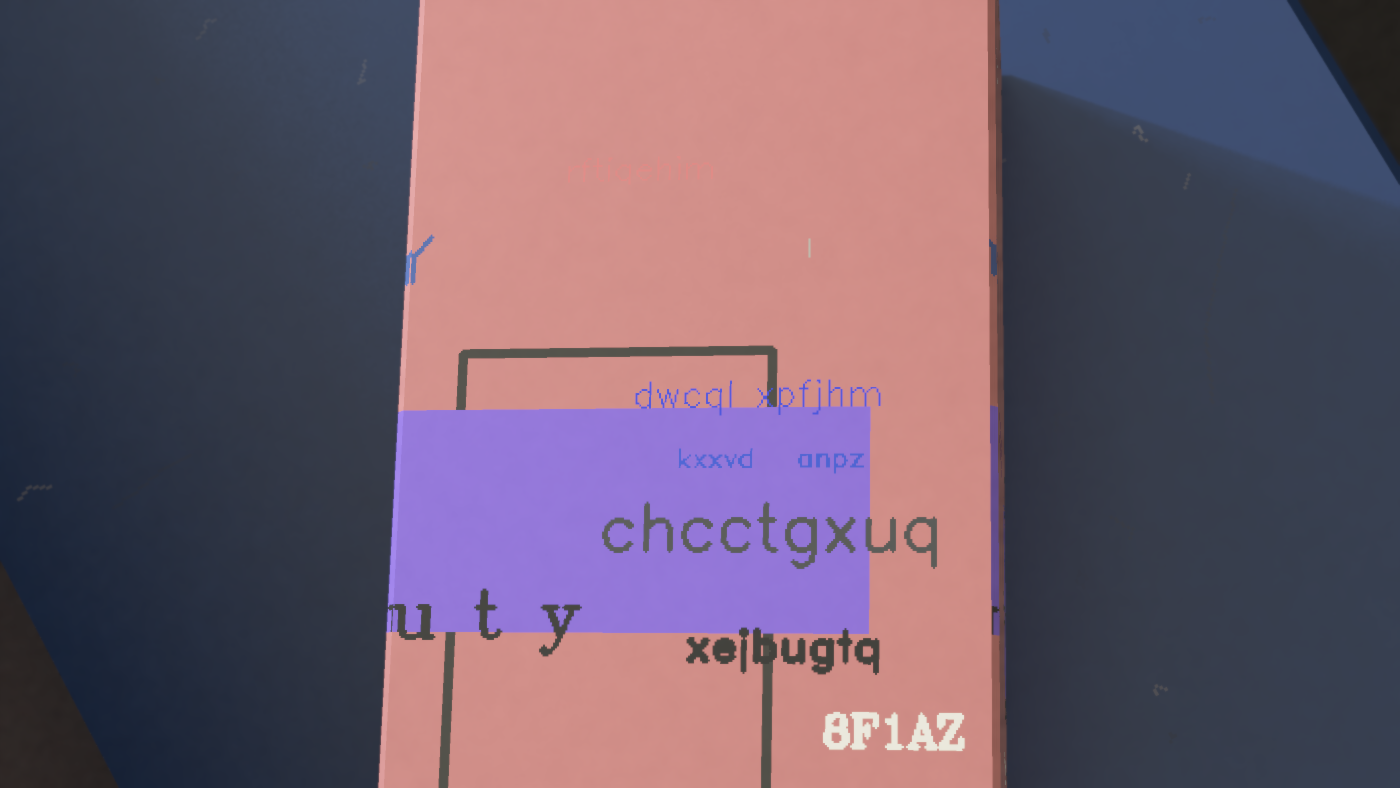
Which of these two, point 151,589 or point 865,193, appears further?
point 151,589

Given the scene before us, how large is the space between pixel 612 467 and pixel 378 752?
0.094 meters

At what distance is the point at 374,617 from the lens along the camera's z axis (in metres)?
0.327

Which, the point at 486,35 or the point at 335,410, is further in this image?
the point at 335,410

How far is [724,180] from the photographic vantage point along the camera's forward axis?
0.828 ft

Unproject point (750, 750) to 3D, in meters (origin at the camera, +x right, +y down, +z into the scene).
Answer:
(0.005, 0.037, 0.238)

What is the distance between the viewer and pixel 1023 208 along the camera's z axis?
32.7cm

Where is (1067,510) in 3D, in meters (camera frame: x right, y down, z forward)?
(0.050, 0.016, 0.317)

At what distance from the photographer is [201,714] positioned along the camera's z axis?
32.7 centimetres

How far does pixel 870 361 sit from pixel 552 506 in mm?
37

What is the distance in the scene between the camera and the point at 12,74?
0.354 m

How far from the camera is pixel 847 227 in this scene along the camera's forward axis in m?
0.249

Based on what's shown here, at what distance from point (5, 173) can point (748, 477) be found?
0.159 meters

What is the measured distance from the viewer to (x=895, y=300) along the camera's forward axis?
24.7cm

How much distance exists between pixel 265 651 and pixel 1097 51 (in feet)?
0.480

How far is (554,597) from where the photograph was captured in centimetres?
24.4

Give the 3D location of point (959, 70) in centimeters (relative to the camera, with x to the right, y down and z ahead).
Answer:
(2.8, -3.5, 25.2)

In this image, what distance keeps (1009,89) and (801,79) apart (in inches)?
3.35

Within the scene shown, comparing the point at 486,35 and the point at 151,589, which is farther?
the point at 151,589

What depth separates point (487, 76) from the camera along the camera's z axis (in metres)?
0.259

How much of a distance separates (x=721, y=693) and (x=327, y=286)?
0.124 meters
